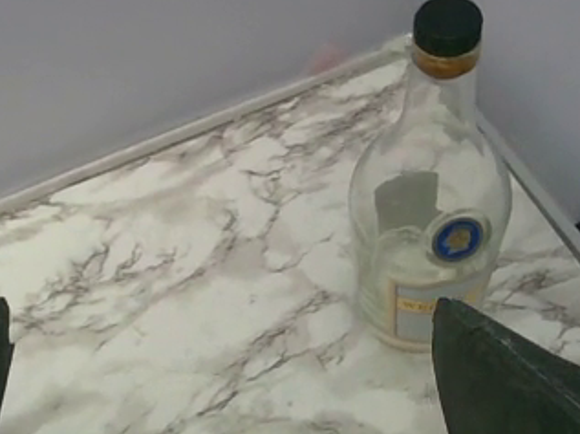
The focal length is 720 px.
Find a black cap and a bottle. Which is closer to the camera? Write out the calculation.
Black cap: at (447, 24), depth ≈ 29.5 cm
Bottle: at (430, 184), depth ≈ 35.5 cm
Depths: 29.5 < 35.5
Answer: black cap
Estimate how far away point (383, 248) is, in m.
0.390
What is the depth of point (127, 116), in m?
0.611
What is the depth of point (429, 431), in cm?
45.5
